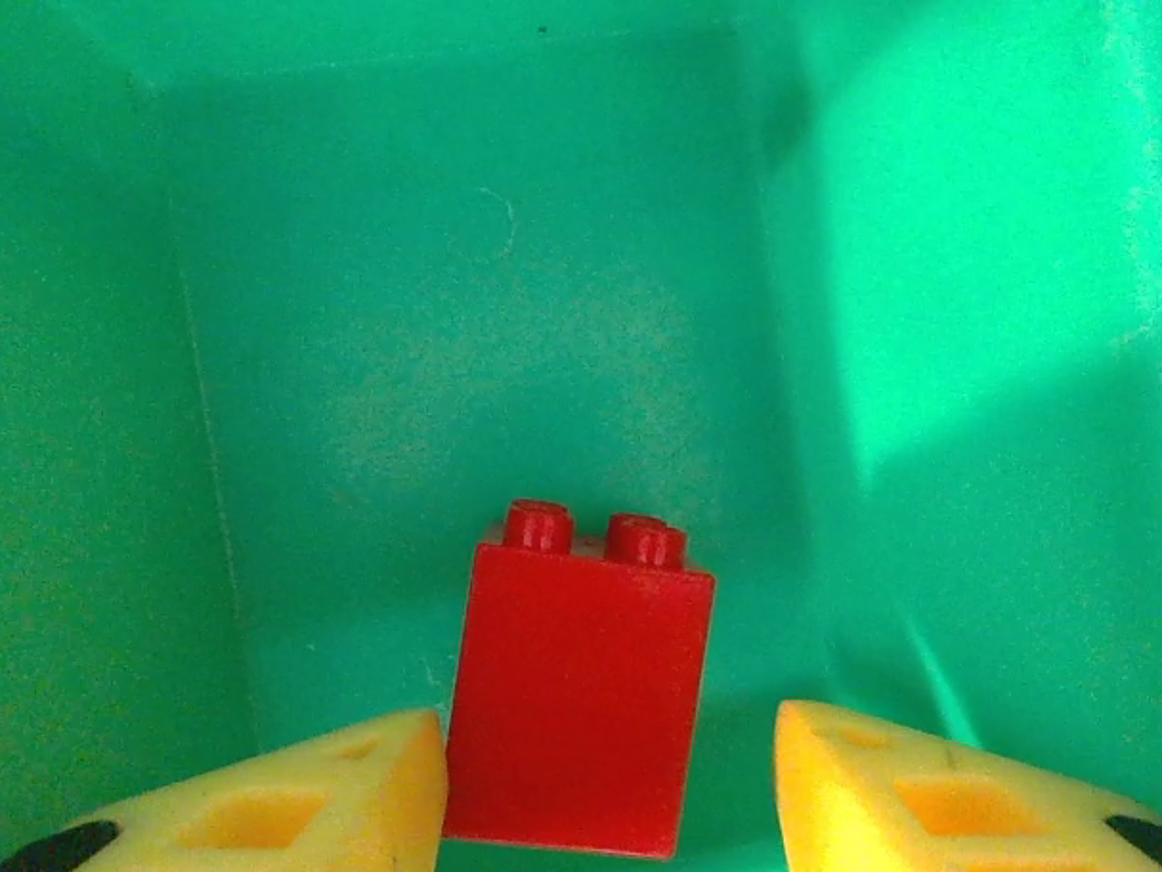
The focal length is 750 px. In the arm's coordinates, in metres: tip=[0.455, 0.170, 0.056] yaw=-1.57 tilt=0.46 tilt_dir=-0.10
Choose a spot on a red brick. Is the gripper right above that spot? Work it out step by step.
Red brick: pixel (581, 689)
Spot straight below the gripper: (609, 734)
Offset right in the picture ≈ -0.003 m
Offset up in the picture ≈ 0.006 m
Picture right, in the arm's axes = (cos(yaw), sin(yaw)) = (cos(-1.57), sin(-1.57)) = (0.001, -1.000)
Picture up, in the arm's axes = (-sin(yaw), cos(yaw)) = (1.000, 0.001)
Move = offset right · picture right + offset up · picture up = -0.003 · (0.001, -1.000) + 0.006 · (1.000, 0.001) = (0.006, 0.003) m
New position = tip + move = (0.455, 0.170) + (0.006, 0.003) = (0.461, 0.173) m
Distance to move = √(0.006² + 0.003²) = 0.007 m
Lined up (within 0.02 m)? 0.007 < 0.02, so yes
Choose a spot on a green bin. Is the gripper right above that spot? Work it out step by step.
Green bin: pixel (467, 287)
Spot straight below the gripper: (609, 734)
Offset right in the picture ≈ -0.021 m
Offset up in the picture ≈ 0.065 m
Picture right, in the arm's axes = (cos(yaw), sin(yaw)) = (cos(-1.57), sin(-1.57)) = (0.001, -1.000)
Picture up, in the arm's axes = (-sin(yaw), cos(yaw)) = (1.000, 0.001)
Move = offset right · picture right + offset up · picture up = -0.021 · (0.001, -1.000) + 0.065 · (1.000, 0.001) = (0.065, 0.021) m
New position = tip + move = (0.455, 0.170) + (0.065, 0.021) = (0.520, 0.191) m
Distance to move = √(0.065² + 0.021²) = 0.068 m
Lined up (within 0.02 m)? 0.068 ≥ 0.02, so no
